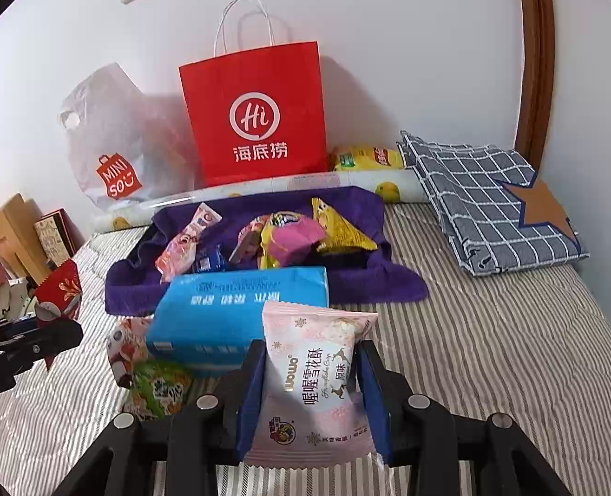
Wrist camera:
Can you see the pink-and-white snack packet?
Yep
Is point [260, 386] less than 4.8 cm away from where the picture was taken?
Nope
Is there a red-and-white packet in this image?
Yep
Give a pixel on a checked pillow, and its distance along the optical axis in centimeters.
[488, 198], 38 cm
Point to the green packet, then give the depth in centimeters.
[159, 386], 18 cm
